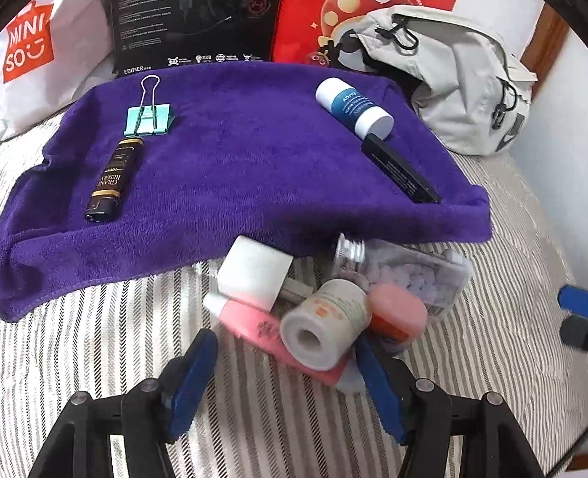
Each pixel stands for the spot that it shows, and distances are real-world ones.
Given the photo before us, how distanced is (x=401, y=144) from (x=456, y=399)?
0.234 meters

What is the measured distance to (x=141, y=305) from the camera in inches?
4.64

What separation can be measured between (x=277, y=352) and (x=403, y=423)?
0.214 ft

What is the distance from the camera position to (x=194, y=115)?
0.678ft

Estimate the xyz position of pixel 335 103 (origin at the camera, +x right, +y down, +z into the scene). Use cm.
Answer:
(3.9, -12.8, 21.7)

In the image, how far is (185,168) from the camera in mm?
168

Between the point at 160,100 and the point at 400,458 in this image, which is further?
the point at 160,100

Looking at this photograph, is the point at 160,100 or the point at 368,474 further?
the point at 160,100

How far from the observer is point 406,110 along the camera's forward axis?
23.0cm

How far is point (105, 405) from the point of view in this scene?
0.056 meters

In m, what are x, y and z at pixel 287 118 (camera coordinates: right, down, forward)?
(-0.005, -0.113, 0.223)

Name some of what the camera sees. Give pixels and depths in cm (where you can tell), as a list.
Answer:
- black box (193, 17)
- blue-and-white bottle (354, 105): 20.4 cm
- black-and-gold lighter (111, 181): 14.0 cm
- red bag (332, 13)
- clear pill bottle (409, 269)
- white block (255, 269): 11.3 cm

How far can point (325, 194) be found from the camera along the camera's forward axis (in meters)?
0.176

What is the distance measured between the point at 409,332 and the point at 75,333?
17.5cm

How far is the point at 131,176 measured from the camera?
15.7cm

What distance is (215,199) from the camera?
15.8cm

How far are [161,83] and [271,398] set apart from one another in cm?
28.4

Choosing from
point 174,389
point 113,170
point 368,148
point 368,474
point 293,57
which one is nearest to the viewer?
point 174,389
